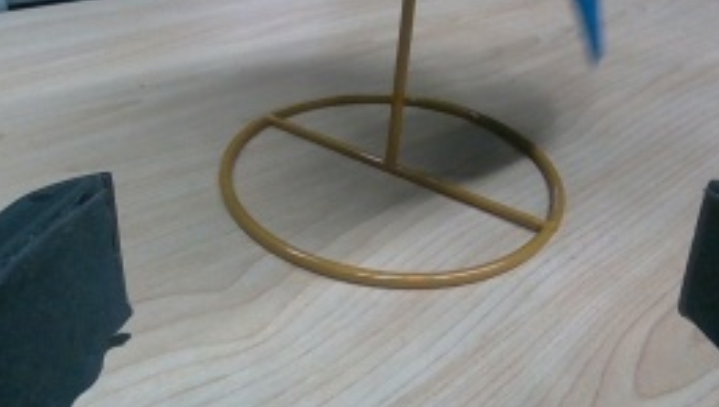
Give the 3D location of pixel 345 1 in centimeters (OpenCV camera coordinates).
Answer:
(-1.2, -17.4, 50.2)

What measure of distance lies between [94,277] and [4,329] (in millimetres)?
18

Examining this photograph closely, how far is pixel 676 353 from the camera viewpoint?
20.1 centimetres

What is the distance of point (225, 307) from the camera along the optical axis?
0.667ft

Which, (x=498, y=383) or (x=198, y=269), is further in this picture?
(x=198, y=269)

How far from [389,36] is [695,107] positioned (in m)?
0.209

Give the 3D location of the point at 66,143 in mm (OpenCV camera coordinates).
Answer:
(-143, -30, 285)

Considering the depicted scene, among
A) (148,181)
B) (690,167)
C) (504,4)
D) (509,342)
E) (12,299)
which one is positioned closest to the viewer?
(12,299)

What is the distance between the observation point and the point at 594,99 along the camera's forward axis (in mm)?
368

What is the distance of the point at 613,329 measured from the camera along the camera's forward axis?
0.684 ft

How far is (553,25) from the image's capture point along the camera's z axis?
1.580ft

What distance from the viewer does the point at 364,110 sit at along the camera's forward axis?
0.336 metres

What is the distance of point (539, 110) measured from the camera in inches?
13.81

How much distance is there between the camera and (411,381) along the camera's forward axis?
18.4cm

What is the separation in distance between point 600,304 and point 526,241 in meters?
0.039

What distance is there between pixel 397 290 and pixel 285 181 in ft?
0.272

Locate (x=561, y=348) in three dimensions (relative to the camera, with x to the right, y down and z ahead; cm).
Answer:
(6.7, 4.8, 19.9)

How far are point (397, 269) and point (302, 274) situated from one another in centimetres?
3.6

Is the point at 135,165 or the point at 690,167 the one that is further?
the point at 690,167

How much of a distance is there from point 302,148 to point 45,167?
0.119 metres

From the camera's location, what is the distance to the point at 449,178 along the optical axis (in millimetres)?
280

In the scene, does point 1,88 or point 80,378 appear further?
point 1,88

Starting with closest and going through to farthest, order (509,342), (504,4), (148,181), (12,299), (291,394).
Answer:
(12,299) < (291,394) < (509,342) < (148,181) < (504,4)
